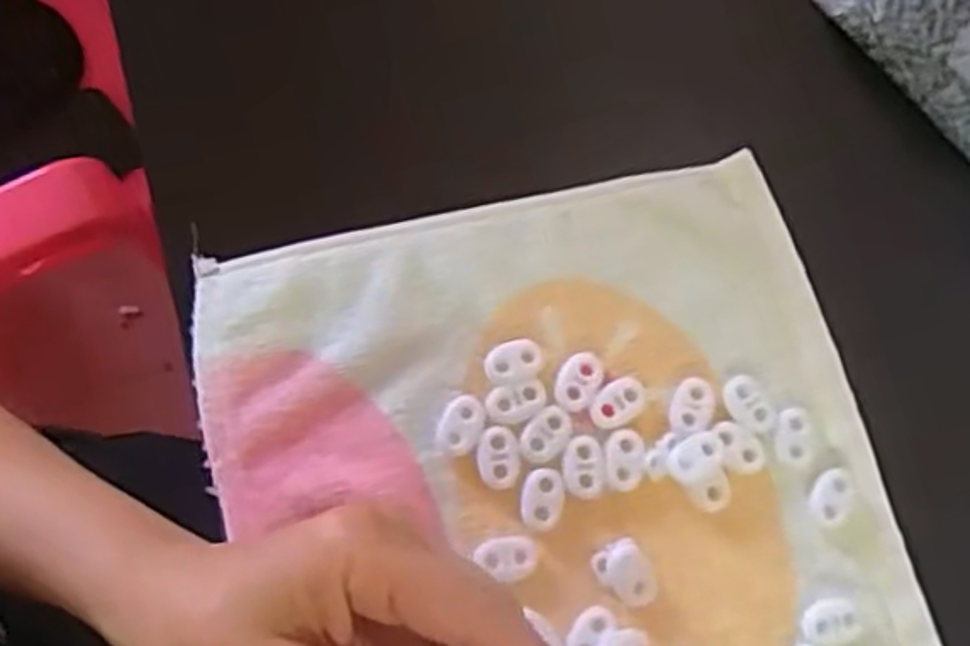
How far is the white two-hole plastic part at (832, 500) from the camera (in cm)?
36.6
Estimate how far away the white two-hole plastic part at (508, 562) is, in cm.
35.8
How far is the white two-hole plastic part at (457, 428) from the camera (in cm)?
36.6
